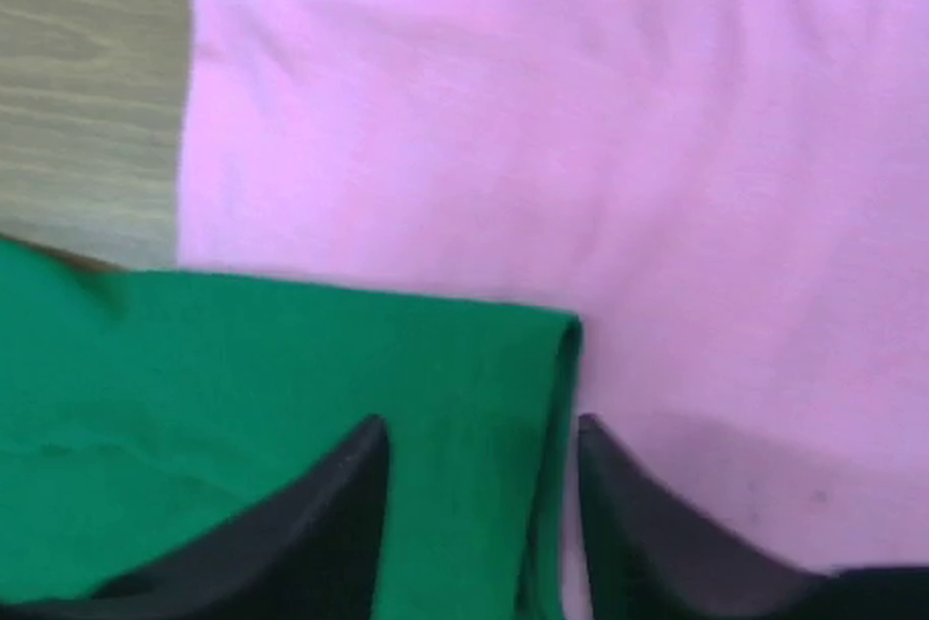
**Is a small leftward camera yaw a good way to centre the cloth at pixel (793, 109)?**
No

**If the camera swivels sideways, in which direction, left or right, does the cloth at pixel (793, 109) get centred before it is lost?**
Right

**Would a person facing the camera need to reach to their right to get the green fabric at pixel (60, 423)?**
Yes

